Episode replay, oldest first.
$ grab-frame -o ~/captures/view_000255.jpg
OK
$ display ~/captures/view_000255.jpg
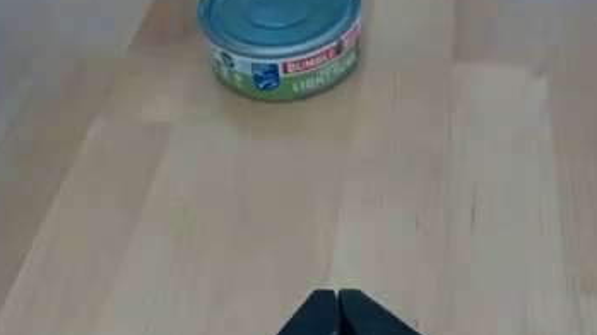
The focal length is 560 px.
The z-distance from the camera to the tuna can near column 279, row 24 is 27.9 cm.
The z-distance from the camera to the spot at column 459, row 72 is 28.6 cm.
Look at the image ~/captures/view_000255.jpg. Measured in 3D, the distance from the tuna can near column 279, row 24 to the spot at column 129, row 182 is 10.6 cm.
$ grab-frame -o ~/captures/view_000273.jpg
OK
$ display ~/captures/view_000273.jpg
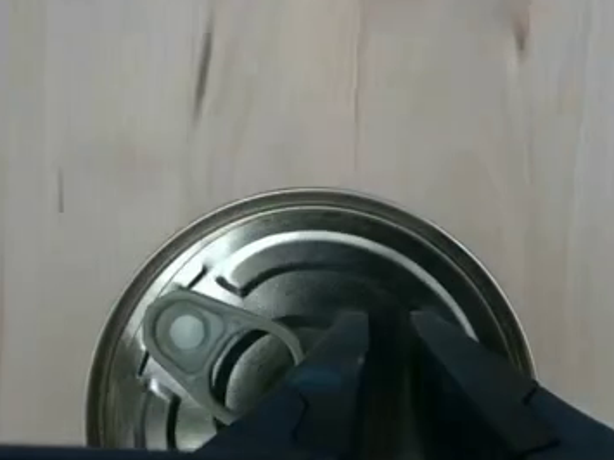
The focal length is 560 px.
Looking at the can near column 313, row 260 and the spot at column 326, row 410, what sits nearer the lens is the spot at column 326, row 410.
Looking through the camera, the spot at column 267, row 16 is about 14.7 cm away.
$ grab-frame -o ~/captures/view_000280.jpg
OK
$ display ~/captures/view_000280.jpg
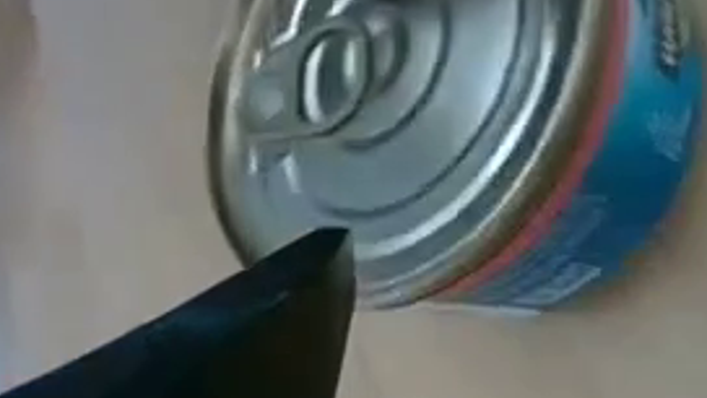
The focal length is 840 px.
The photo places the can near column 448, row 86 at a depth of 12.6 cm.
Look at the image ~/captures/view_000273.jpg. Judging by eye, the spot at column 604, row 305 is 14.1 cm from the camera.
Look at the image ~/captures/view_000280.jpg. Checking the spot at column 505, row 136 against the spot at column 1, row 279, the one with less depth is the spot at column 505, row 136.
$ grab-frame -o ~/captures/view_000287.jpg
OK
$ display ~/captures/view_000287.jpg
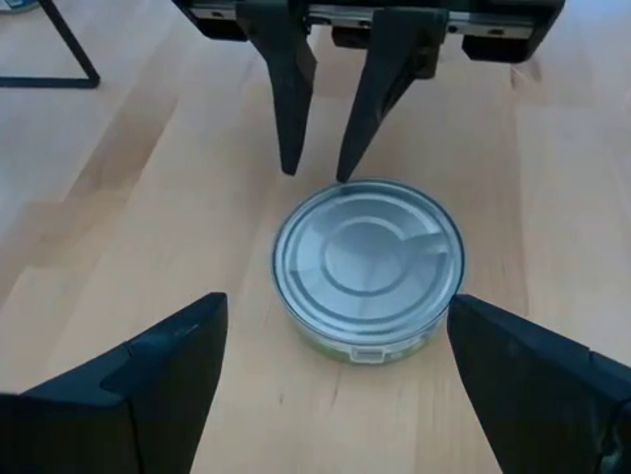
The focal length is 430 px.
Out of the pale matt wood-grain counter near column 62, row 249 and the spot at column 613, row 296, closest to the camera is the spot at column 613, row 296.
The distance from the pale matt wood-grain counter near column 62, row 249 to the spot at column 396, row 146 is 21.7 cm.
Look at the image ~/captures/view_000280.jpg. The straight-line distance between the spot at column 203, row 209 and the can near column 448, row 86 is 13.1 cm.
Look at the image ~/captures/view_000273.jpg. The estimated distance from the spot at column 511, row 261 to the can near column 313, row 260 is 5.4 cm.
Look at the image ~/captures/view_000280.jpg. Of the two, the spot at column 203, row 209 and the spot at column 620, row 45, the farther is the spot at column 203, row 209.
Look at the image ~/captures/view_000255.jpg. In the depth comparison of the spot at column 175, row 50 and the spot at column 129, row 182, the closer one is the spot at column 129, row 182.
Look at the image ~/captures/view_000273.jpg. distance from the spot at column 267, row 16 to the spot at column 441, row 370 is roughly 10.7 cm
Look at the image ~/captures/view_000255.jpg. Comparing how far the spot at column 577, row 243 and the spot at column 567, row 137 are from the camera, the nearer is the spot at column 577, row 243.
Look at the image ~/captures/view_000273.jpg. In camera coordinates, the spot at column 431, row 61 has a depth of 14.6 cm.
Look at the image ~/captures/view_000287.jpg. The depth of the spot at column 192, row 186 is 26.9 cm.
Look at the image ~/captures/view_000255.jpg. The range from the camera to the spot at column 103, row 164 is 27.0 cm.
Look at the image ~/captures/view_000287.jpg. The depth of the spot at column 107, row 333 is 21.7 cm.
